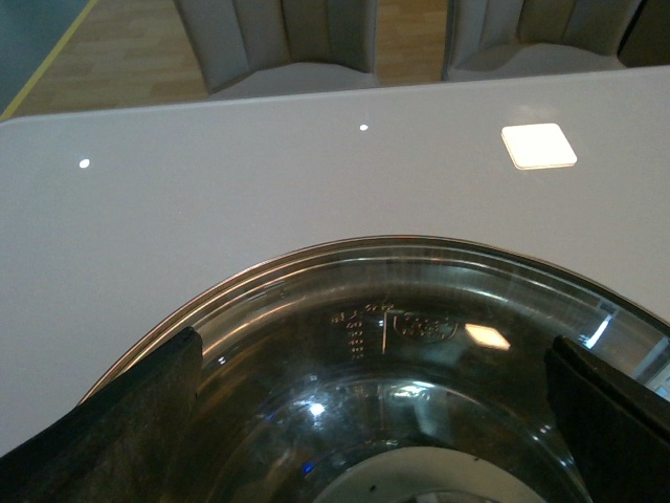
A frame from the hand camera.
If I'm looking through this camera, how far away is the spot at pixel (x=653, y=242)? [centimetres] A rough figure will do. 35 centimetres.
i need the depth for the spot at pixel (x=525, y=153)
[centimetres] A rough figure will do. 43 centimetres.
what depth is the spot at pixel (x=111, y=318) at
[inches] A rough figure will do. 14 inches.
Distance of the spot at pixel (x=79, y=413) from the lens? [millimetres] 70 millimetres.
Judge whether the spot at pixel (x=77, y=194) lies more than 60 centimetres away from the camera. No.
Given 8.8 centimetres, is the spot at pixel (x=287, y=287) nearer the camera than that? No.
